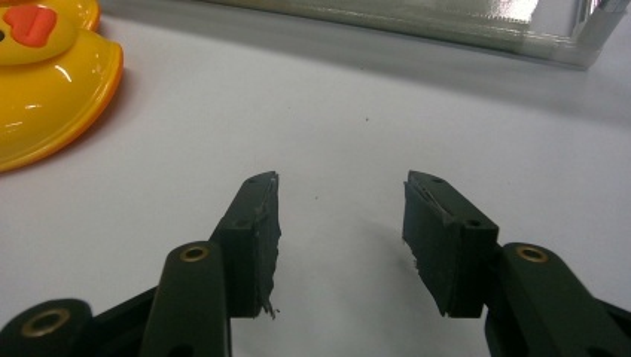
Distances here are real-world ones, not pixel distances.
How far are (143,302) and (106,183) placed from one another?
11.7 cm

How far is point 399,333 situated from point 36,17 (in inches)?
8.63

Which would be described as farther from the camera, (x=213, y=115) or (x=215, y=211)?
(x=213, y=115)

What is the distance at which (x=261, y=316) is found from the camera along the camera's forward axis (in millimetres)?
112

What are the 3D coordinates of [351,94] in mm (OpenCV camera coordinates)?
(20, -45, 173)

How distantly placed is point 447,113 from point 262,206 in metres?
0.116

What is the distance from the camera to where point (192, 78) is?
0.651 ft

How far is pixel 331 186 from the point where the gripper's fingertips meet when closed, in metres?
0.028

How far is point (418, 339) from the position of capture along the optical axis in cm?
10.3

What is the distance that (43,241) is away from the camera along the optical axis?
140mm

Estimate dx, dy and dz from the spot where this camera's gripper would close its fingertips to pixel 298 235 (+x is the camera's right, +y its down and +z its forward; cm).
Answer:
(-1.5, 1.6, 1.6)

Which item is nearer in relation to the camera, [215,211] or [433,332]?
[433,332]

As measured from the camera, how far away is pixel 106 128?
0.592 ft

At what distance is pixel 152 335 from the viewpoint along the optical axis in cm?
4.8

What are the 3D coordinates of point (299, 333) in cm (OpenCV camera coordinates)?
(-0.5, 5.2, 10.7)

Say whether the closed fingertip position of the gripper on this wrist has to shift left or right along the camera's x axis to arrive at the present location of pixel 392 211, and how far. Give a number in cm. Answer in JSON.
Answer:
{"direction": "right", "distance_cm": 2.2}

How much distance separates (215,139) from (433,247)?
4.86 inches

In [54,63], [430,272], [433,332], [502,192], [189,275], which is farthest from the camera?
[54,63]

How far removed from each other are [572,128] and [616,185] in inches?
1.22

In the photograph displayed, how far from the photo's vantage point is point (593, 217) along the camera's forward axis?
119 millimetres

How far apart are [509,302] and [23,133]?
0.206 meters

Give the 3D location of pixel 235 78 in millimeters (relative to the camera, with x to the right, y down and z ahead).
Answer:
(-47, -60, 193)

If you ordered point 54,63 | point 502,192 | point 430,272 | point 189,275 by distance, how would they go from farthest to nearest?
point 54,63
point 502,192
point 430,272
point 189,275

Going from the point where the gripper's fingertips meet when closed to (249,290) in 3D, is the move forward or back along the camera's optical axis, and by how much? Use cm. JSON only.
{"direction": "back", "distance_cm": 4.1}

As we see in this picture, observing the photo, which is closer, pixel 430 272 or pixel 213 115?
pixel 430 272

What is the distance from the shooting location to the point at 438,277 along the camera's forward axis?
77 mm

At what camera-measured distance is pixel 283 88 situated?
182 millimetres
